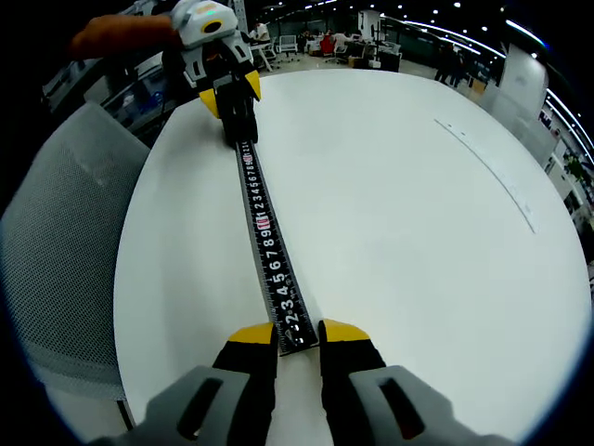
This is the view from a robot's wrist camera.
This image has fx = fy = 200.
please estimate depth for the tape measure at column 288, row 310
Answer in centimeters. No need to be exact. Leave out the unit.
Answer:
12
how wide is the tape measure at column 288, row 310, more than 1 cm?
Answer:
Yes
